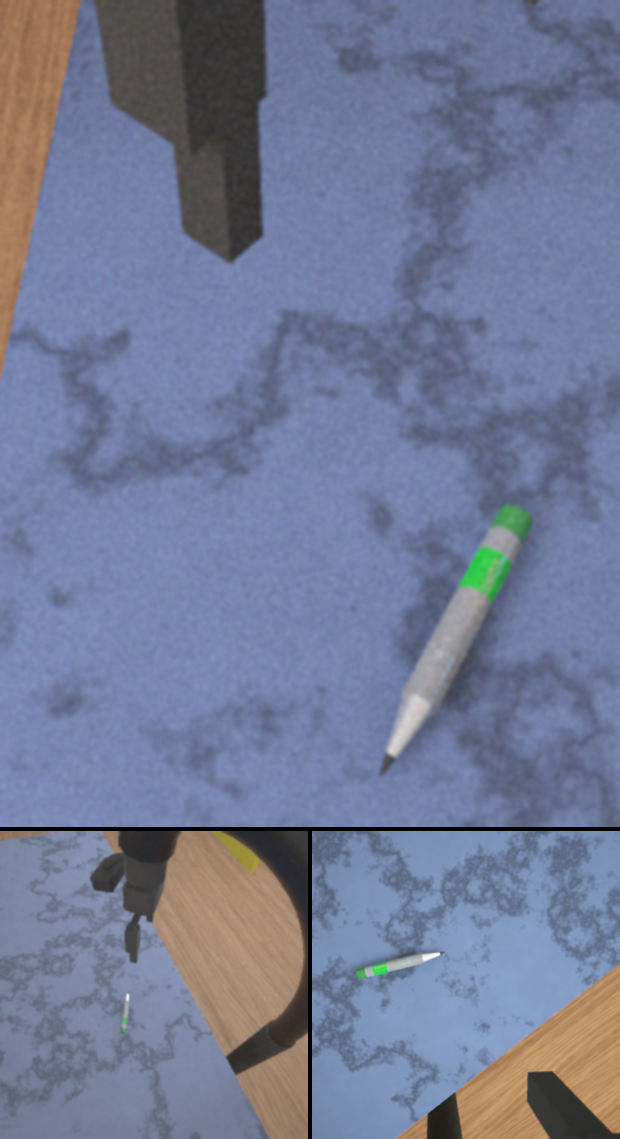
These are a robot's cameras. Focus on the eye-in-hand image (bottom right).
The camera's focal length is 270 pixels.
sideways + vertical offset from gripper axis to the marker
(in cm) Reply in plain English. -> You'd go 3.9 centimetres left and 3.0 centimetres up.
How much reach is still needed along the approach axis to get level with the marker (cm)? Reply in plain English. -> It's 29.1 centimetres.
